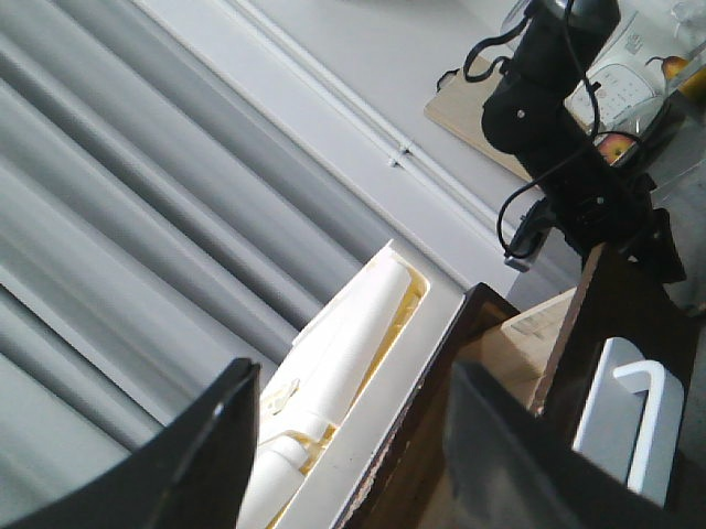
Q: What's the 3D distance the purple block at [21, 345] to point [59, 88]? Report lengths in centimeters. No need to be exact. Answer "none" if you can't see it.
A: none
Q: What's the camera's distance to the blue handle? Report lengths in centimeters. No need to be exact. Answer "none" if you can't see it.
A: none
